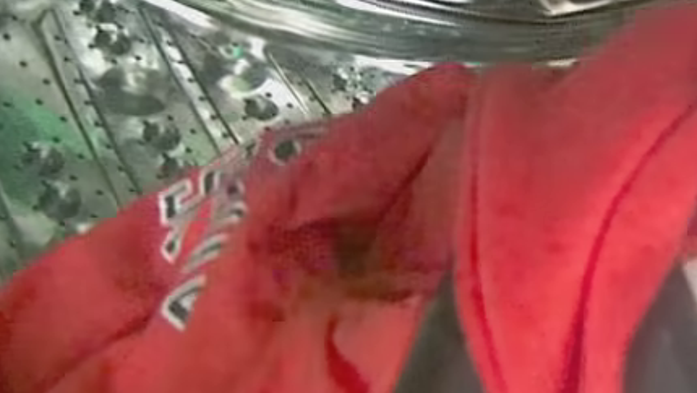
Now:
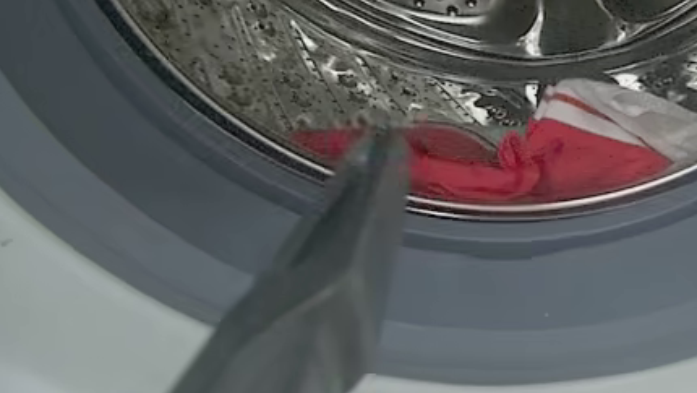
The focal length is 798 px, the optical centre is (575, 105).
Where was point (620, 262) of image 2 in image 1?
out of view
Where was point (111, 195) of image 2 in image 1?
out of view
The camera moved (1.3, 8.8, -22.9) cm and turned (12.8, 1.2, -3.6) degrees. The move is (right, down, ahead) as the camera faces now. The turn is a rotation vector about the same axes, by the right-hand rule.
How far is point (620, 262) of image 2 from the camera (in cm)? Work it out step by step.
Match in image 1: out of view, so can't triangulate
Depth ≈ 31.3 cm
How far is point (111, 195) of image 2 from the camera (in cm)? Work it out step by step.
Match in image 1: out of view, so can't triangulate
Depth ≈ 25.0 cm
